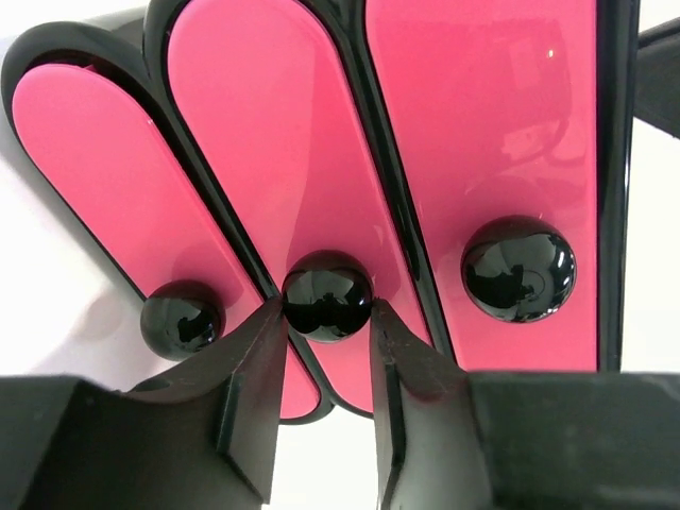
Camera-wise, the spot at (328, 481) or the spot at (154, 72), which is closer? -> The spot at (154, 72).
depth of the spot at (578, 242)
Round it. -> Roughly 5 inches.
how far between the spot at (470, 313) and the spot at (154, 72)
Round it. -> Roughly 5 inches.
